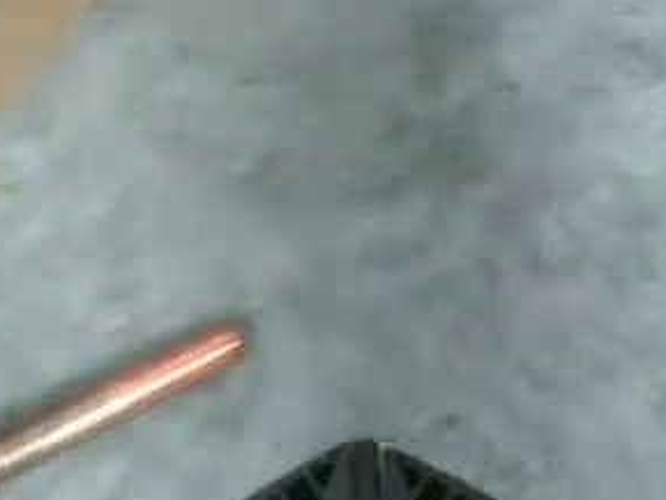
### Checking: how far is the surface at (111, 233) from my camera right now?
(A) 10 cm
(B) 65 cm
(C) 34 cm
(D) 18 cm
D

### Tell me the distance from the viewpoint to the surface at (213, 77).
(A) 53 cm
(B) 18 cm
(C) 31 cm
B

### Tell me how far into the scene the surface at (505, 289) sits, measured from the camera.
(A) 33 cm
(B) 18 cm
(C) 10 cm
B

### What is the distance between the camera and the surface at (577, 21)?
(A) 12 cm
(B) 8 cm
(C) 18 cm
C

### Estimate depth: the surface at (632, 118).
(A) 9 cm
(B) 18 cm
B

